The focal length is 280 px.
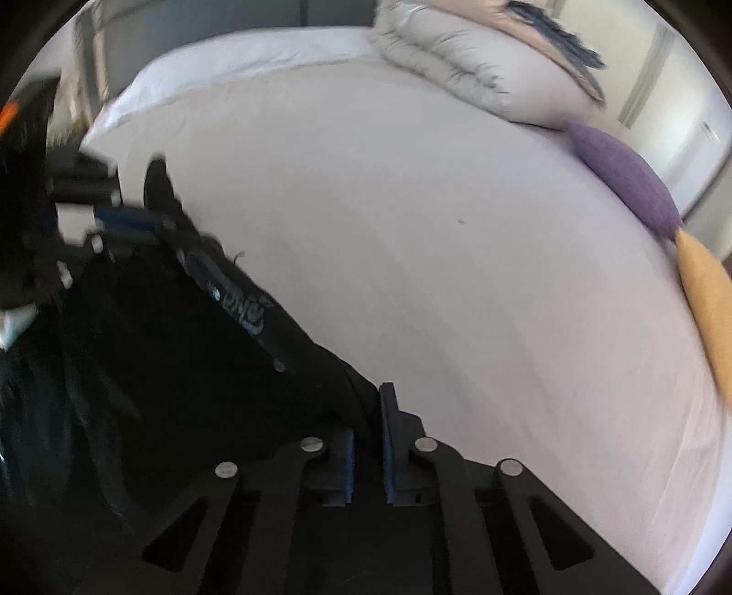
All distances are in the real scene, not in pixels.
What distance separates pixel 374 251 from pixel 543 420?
7.61 inches

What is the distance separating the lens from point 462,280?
228mm

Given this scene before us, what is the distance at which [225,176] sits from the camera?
261 millimetres

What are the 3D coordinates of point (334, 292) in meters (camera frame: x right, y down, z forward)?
(-0.025, -0.018, 0.208)

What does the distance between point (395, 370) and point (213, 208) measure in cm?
22.8

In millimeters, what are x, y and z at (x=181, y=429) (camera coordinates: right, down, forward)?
(-111, 67, 131)

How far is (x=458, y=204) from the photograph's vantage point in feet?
0.921

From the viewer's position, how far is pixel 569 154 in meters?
0.520

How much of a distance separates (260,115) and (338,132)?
0.505 feet

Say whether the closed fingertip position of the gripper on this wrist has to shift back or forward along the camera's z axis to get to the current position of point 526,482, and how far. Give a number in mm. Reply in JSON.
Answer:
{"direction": "back", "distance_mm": 74}

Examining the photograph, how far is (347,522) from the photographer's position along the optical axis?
12.2 cm

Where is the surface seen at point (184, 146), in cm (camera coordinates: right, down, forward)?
(-27.0, -24.9, 29.2)

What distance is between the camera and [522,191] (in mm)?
327

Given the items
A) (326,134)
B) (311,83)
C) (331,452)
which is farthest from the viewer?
(311,83)

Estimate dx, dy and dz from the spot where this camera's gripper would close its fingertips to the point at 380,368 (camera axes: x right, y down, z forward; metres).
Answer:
(0.007, -0.002, 0.054)

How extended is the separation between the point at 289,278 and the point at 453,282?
131 mm

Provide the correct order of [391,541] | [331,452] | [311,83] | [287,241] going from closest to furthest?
[331,452], [391,541], [287,241], [311,83]

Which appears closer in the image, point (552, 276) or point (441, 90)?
point (552, 276)

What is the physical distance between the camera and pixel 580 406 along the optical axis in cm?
18.2

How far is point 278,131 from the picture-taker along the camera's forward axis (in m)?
0.322

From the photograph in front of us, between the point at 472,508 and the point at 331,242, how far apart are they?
0.217 m

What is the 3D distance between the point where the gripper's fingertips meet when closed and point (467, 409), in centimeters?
8.4

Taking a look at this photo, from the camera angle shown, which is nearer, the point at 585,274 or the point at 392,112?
the point at 585,274

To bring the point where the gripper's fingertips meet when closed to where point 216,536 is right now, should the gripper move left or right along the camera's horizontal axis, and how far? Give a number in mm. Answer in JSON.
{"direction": "left", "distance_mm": 32}

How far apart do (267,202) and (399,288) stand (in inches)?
6.04

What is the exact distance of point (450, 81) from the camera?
54.5cm

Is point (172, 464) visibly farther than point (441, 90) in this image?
No
